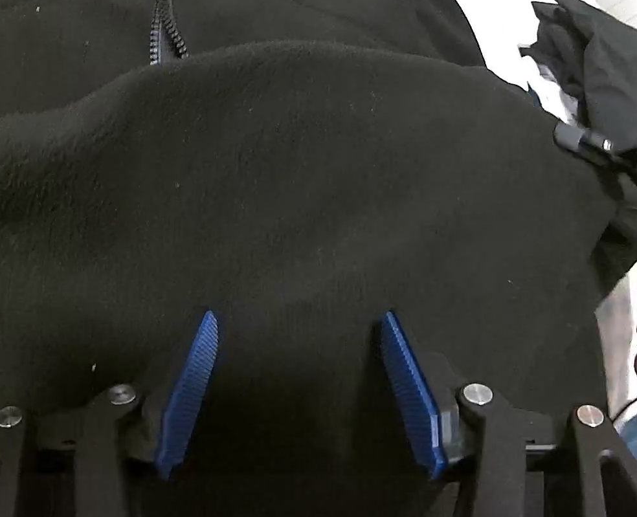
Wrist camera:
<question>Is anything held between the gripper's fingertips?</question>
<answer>No, they're open.</answer>
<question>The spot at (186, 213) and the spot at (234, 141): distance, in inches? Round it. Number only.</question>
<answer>1</answer>
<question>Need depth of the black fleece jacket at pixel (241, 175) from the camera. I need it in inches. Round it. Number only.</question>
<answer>5</answer>
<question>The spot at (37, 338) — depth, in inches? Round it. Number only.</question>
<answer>3</answer>
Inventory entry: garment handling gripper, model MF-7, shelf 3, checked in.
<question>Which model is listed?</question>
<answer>MF-7</answer>
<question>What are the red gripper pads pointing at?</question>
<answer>The gripper pads are blue, not red, and they point at dark fabric.</answer>
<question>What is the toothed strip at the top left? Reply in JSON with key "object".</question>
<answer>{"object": "zipper"}</answer>
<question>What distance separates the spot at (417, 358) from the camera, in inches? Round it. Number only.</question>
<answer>4</answer>
